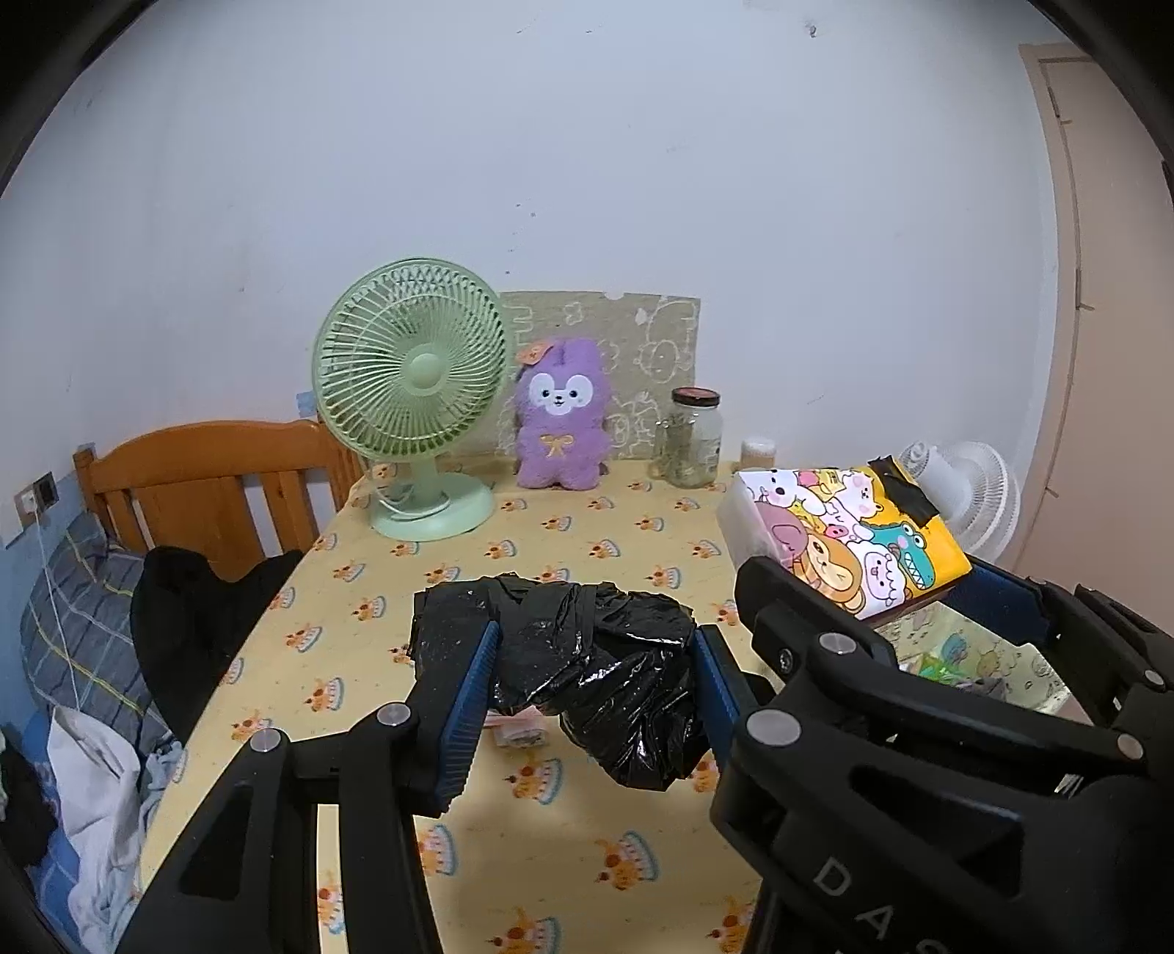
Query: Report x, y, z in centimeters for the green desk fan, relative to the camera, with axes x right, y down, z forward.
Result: -17.2, -15.1, 38.4
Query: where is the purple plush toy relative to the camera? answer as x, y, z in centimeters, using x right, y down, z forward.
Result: -4.4, -15.9, 61.6
